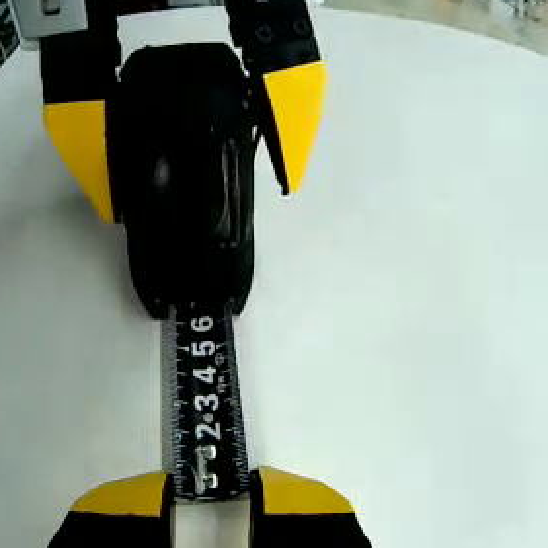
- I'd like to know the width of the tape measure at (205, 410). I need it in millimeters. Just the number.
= 22
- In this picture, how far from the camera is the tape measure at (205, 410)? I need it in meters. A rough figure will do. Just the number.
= 0.13
